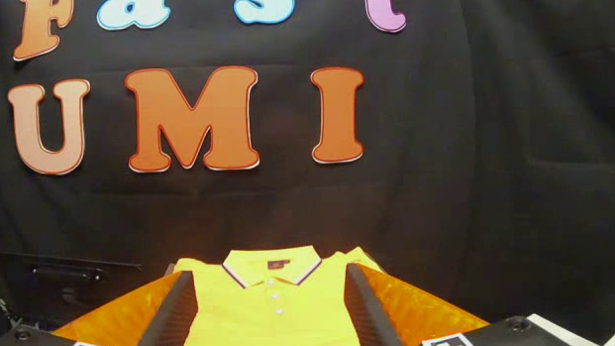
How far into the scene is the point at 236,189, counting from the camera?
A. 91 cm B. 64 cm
A
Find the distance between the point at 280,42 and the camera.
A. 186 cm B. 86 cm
B
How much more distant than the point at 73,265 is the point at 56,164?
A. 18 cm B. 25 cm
B
